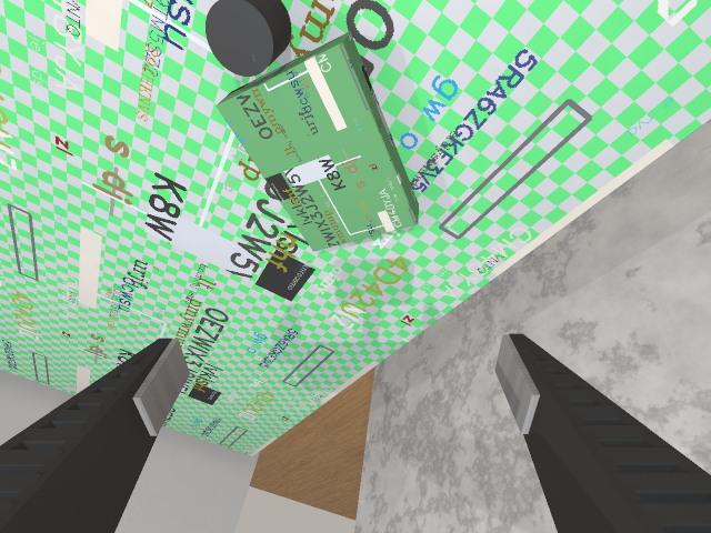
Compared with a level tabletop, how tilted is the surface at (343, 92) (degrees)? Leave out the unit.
0
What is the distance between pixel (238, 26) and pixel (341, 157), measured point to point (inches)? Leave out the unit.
3
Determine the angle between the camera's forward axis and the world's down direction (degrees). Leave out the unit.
45
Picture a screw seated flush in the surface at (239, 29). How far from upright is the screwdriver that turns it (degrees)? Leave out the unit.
0
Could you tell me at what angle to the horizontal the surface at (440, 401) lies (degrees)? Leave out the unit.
90
